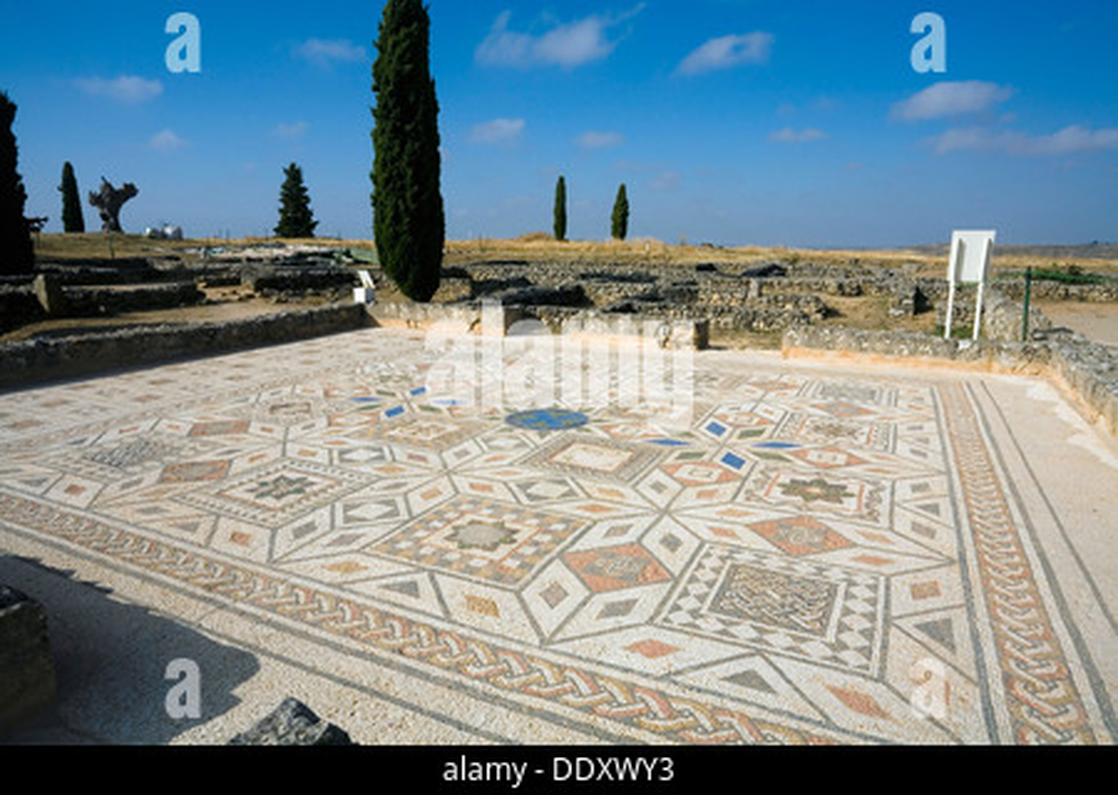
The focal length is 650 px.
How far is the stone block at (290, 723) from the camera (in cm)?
169.9
